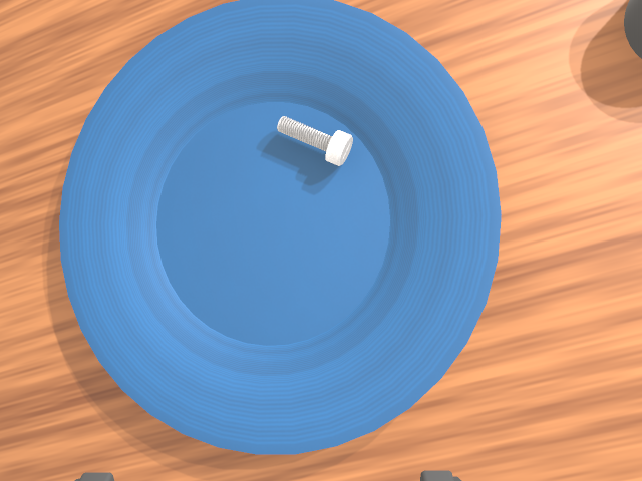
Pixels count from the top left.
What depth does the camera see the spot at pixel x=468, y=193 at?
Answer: 0.151 meters
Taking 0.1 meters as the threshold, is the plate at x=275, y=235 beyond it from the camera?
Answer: yes
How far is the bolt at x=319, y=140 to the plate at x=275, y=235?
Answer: 0.038 meters
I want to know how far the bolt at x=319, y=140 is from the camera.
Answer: 0.162 meters
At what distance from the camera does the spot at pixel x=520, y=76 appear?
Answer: 0.162 meters
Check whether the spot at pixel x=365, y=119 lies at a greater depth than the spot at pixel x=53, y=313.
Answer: no
